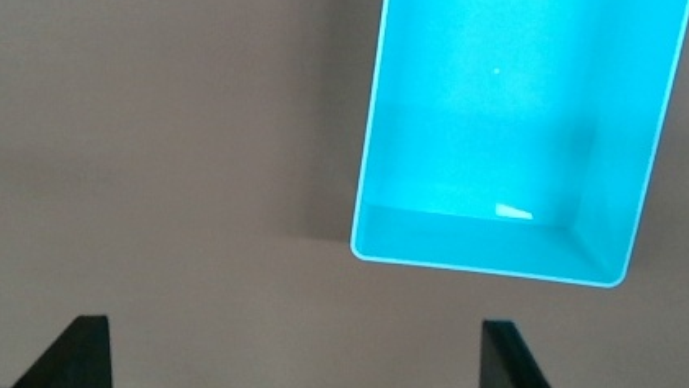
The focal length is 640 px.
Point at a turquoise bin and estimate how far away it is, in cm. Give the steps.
Pixel: (537, 5)
Edges: (376, 62), (666, 102)
Span in pixels = √((666 - 376)² + (102 - 62)²) = 293 px
Actual span ≈ 25.2 cm
Distance from the camera = focal length × actual span / span in pixels = 640 × 25.2 / 293 = 55.0 cm
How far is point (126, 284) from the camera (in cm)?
66.4
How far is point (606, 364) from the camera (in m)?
0.678
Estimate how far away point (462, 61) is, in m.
0.605
